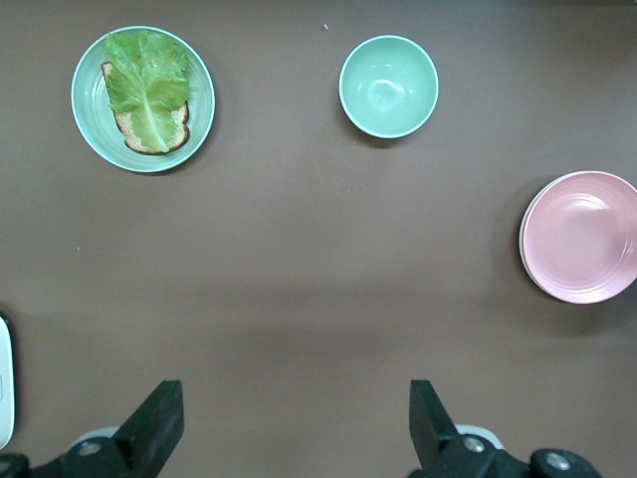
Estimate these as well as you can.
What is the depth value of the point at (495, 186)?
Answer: 0.585 m
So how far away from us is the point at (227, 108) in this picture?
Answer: 0.566 m
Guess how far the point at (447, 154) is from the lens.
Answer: 0.579 m
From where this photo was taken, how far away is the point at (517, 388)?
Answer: 0.618 m
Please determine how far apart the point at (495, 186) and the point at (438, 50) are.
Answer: 0.219 m
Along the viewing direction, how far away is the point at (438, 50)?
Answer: 0.564 m
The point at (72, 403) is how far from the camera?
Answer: 0.606 m
